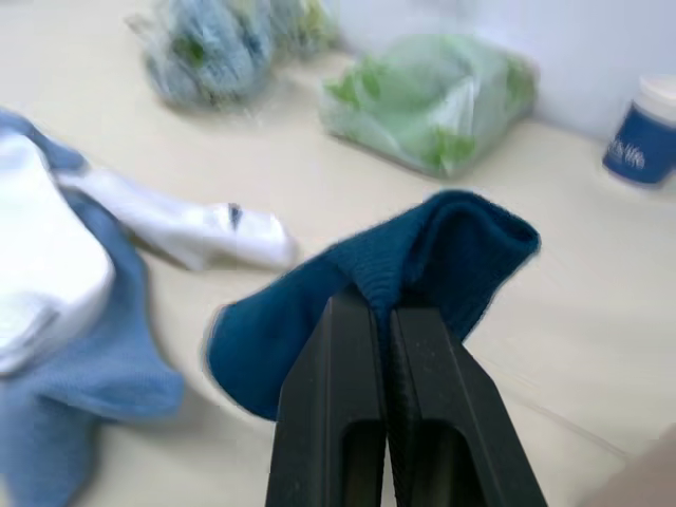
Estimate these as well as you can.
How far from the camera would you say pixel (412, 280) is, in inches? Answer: 3.3 inches
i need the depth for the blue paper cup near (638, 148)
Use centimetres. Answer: 39.1 centimetres
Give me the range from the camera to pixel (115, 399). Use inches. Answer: 6.2 inches
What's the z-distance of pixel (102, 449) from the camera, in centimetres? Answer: 18.1 centimetres
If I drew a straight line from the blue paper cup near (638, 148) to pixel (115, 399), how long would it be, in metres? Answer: 0.467 metres
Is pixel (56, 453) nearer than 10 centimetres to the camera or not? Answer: Nope
